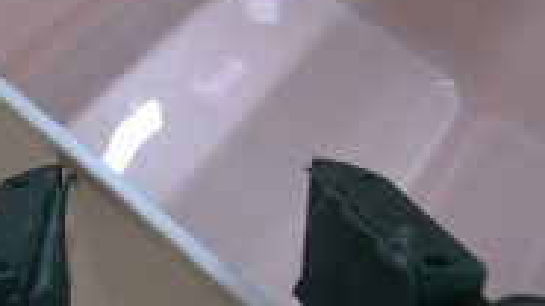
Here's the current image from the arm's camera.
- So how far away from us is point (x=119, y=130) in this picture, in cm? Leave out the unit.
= 24.2
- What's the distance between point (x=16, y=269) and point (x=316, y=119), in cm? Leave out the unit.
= 21.7
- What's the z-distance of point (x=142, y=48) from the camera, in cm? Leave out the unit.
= 26.5
